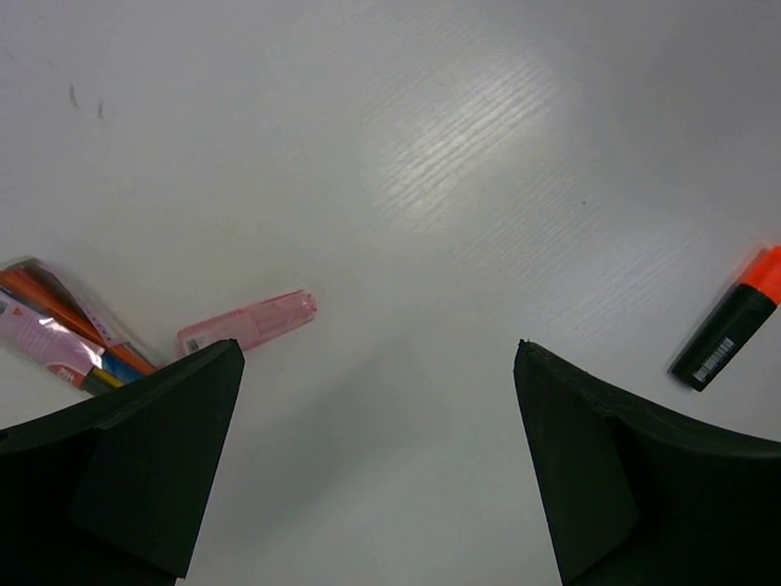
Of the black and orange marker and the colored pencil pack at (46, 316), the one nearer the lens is the colored pencil pack.
